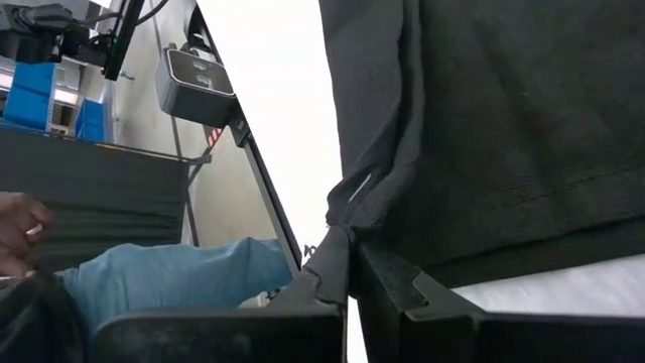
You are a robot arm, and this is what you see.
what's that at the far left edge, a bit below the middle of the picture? a person's hand
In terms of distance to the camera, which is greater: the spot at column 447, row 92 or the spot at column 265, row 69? spot at column 265, row 69
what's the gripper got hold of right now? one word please cloth
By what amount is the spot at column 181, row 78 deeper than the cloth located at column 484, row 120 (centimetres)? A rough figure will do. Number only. 10
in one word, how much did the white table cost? unknown
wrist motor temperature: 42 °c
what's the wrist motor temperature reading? 42 °c
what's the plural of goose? it's geese
